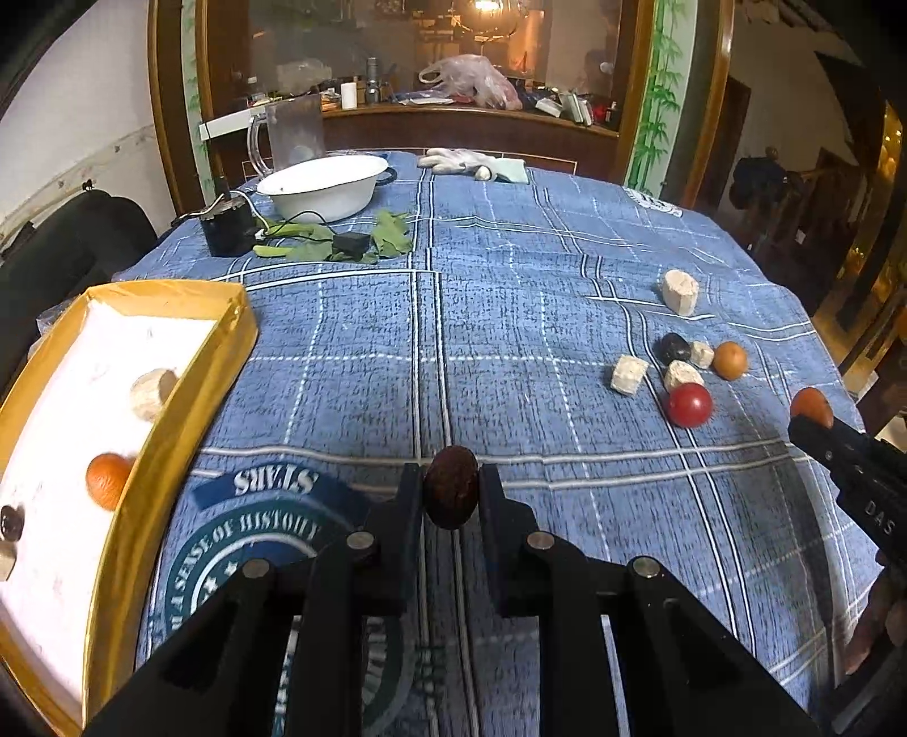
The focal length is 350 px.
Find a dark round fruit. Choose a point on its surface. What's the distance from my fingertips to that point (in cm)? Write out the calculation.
Where the fingertips would meet: pixel (449, 474), depth ~ 13.1 cm
Dark round fruit: pixel (452, 477), depth ~ 11.6 cm
Forward = object depth - fingertip depth = 11.6 - 13.1 = -1.5 cm
Right of the fingertips ~ 0.1 cm
Down from the fingertips ~ -0.3 cm
Straight-line distance = sqrt(forward**2 + right**2 + down**2) = sqrt((-1.5)**2 + 0.1**2 + (-0.3)**2) = 1.5 cm
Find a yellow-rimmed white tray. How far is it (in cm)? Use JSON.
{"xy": [171, 323], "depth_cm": 21.5}
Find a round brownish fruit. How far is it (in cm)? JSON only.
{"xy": [732, 361], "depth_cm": 20.3}
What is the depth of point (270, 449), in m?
0.162
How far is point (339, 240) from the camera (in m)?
0.263
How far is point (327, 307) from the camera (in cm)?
23.6
